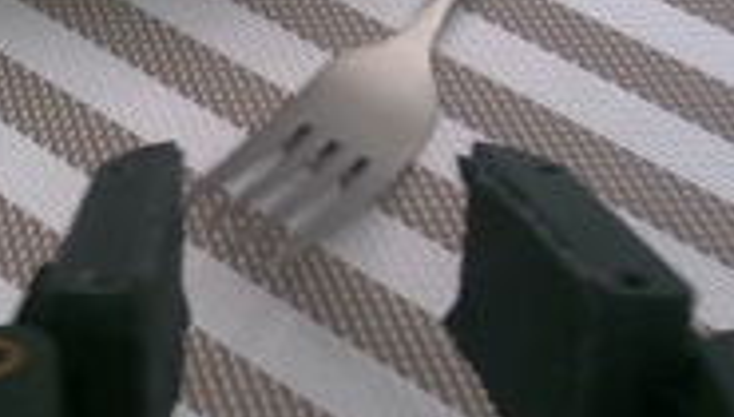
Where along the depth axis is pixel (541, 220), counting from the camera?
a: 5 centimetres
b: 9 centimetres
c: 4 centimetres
b
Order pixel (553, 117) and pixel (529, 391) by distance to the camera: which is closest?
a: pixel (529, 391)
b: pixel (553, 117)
a
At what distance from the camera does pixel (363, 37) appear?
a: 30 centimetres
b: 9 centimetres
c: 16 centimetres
c
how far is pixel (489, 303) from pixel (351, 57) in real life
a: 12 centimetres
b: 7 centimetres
b
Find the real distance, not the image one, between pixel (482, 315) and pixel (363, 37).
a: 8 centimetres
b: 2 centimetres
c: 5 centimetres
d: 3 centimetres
a
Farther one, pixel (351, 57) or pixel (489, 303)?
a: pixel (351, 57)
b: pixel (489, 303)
a
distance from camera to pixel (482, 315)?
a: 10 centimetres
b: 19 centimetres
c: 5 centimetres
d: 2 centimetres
a
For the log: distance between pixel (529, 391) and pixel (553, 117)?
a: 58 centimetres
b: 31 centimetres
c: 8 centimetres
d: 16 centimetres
c
